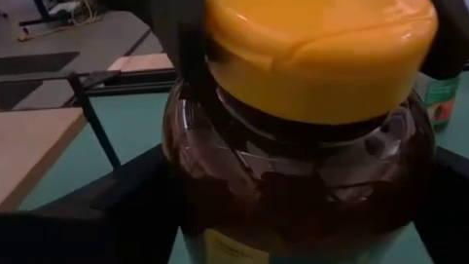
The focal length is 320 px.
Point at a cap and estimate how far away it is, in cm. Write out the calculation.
Pixel: (322, 22)
Opposite edges: (206, 21), (425, 54)
Apparent span = sqrt((425 - 206)^2 + (54 - 21)^2) = 221 px
True span: about 3.6 cm
Distance = focal length * true span / apparent span = 320 * 3.6 / 221 = 5.2 cm
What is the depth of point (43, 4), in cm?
368.2
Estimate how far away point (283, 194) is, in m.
0.062
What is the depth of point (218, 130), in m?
0.066
